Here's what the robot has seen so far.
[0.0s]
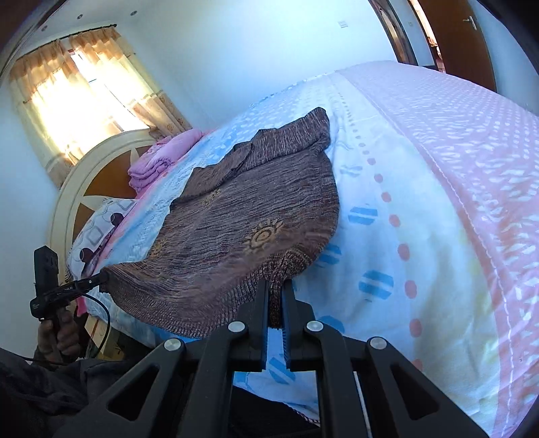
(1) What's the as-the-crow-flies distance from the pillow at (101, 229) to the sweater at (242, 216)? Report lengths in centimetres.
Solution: 96.5 cm
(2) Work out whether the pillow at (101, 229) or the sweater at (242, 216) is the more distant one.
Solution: The pillow
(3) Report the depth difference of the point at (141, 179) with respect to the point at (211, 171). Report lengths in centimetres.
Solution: 72.6 cm
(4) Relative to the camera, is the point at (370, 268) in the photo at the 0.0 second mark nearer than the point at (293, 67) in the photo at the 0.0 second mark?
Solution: Yes
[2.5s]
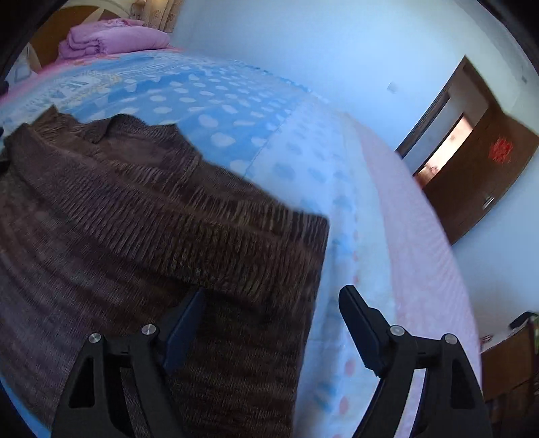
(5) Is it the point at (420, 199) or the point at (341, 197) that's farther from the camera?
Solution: The point at (420, 199)
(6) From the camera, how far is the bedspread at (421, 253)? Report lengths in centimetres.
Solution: 31.4 cm
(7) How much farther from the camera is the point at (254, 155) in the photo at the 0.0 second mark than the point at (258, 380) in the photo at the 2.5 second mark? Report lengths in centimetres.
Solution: 33.6 cm
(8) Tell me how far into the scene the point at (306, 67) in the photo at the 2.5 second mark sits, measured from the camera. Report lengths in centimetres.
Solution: 147.0 cm
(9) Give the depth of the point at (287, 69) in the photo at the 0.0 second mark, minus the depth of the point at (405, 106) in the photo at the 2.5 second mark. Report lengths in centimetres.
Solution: 30.7 cm
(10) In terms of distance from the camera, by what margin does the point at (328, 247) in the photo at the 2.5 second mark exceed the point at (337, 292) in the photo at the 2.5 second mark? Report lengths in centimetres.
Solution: 3.1 cm
